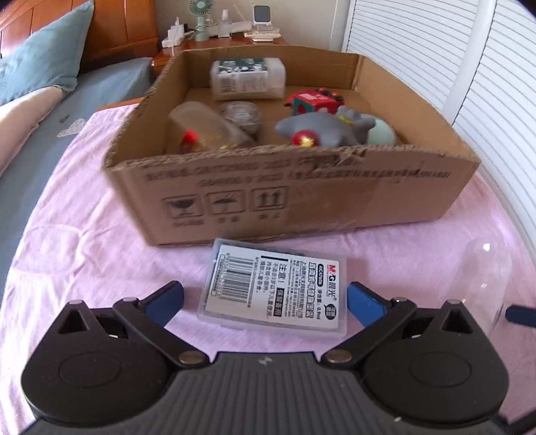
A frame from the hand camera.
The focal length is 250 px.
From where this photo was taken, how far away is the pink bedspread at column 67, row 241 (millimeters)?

164 mm

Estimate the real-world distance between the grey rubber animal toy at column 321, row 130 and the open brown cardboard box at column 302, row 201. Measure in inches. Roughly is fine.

2 in

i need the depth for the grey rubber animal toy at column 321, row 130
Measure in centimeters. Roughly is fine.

15 cm

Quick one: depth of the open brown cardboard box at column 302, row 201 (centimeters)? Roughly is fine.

14 cm

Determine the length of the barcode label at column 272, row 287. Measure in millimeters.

77 mm

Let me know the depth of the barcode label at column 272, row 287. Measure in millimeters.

144 mm

